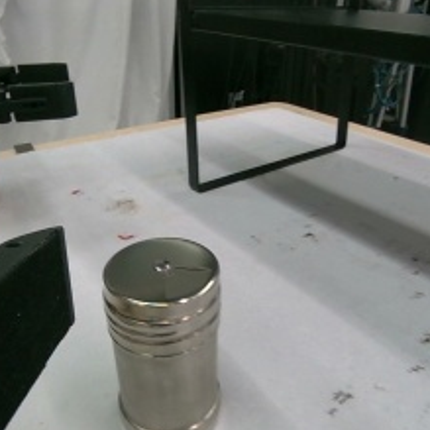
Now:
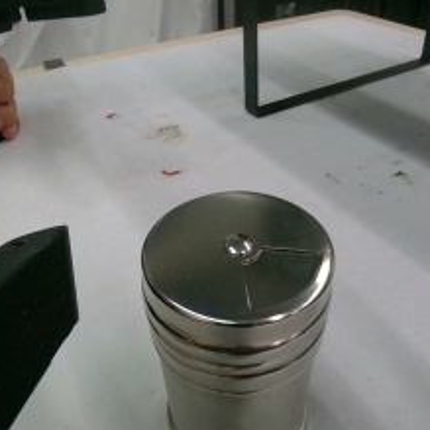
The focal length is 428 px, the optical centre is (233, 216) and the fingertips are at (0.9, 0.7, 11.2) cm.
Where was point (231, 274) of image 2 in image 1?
[157, 281]
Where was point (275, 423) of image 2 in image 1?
[190, 388]
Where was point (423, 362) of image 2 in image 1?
[311, 366]
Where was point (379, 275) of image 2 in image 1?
[286, 309]
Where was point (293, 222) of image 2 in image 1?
[198, 253]
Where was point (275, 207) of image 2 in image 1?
[188, 245]
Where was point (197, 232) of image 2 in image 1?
[138, 260]
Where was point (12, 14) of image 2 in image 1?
[5, 117]
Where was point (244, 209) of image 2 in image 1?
[168, 246]
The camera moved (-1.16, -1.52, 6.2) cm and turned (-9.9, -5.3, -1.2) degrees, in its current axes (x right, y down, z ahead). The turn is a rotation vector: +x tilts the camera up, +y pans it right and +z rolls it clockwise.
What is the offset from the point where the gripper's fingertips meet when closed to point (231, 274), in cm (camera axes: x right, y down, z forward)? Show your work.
Match in image 1: (157, 281)
Lens distortion: small
Corrected for the turn = (157, 281) rotated by (9.9, 5.3, 1.2) degrees = (197, 205)
Parallax in y = 205 − 274 = -69 px
Pixels from centre = 205 − 216 = -11 px
Depth = (focal length × move down − pixels from centre × move ahead) / parallax = (428 × (-1.52) − (-11) × 6.2) / (-69) = (-650.56 − (-68.2)) / (-69) = -582.36 / (-69) = 8.4 cm
Right of the camera = (x − centre x) × depth / focal length = (231 − 233) × 8.4 / 428 = 0.0 cm
Down from the camera = (y − centre y) × depth / focal length = (274 − 216) × 8.4 / 428 = 1.1 cm
Offset = (right, down, depth) − fingertips = (0.0, 1.1, 8.4) − (0.9, 0.7, 11.2) = (-0.9, 0.4, -2.8) cm
Would closing now pinch that exact spot? maybe
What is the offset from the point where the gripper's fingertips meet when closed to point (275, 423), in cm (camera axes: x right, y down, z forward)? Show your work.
Match in image 1: (190, 388)
Lens distortion: small
Corrected for the turn = (190, 388) rotated by (9.9, 5.3, 1.2) degrees = (228, 306)
Parallax in y = 306 − 423 = -117 px
Pixels from centre = 306 − 216 = 90 px
Depth = (focal length × move down − pixels from centre × move ahead) / parallax = (428 × (-1.52) − 90 × 6.2) / (-117) = (-650.56 − 558) / (-117) = -1208.56 / (-117) = 10.3 cm
Right of the camera = (x − centre x) × depth / focal length = (275 − 233) × 10.3 / 428 = 1.0 cm
Down from the camera = (y − centre y) × depth / focal length = (423 − 216) × 10.3 / 428 = 5.0 cm
Offset = (right, down, depth) − fingertips = (1.0, 5.0, 10.3) − (0.9, 0.7, 11.2) = (0.1, 4.3, -0.9) cm
Would closing now pinch that exact spot? no
